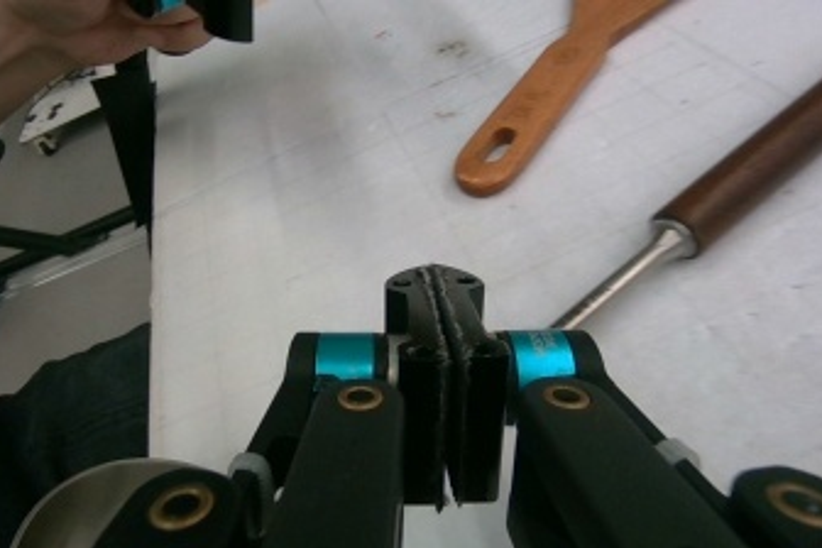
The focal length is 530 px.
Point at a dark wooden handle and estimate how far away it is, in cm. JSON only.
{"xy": [742, 177], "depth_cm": 14.9}
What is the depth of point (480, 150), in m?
0.203
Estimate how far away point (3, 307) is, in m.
1.412
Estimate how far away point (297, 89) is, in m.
0.294
